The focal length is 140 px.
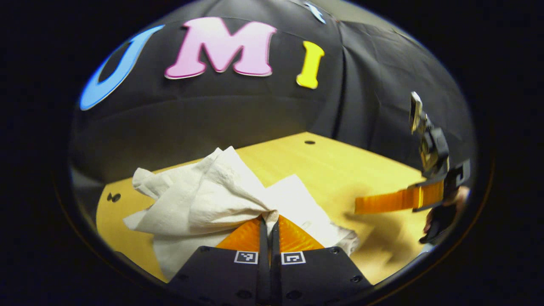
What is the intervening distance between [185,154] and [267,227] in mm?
384

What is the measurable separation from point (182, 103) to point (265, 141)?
1.164 ft

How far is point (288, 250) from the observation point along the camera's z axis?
66 mm

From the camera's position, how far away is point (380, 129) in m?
0.825

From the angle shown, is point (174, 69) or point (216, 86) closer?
point (174, 69)

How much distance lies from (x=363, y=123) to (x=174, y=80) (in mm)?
1131

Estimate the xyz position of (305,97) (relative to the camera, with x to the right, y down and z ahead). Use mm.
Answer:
(152, -299, 555)

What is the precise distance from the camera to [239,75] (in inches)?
12.86

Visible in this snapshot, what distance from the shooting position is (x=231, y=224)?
107 millimetres

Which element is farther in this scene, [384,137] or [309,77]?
[384,137]

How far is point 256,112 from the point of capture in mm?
450

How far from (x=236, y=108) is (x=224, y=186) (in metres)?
0.344

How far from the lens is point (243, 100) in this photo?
15.48 inches

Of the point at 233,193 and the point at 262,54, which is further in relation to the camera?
the point at 262,54

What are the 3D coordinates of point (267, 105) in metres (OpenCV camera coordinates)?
(-0.016, -0.205, 0.459)

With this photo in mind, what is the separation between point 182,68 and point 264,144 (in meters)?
0.420

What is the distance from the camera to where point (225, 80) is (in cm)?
31.2

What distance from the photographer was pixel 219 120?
1.270ft

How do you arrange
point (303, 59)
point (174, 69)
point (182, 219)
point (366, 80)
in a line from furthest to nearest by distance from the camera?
point (366, 80) → point (303, 59) → point (174, 69) → point (182, 219)

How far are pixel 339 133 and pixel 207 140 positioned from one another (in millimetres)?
829

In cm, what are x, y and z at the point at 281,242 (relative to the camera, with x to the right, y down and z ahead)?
(0.7, 7.0, 7.8)

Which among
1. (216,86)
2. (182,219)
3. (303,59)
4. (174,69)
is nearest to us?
(182,219)

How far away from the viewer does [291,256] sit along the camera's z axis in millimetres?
55
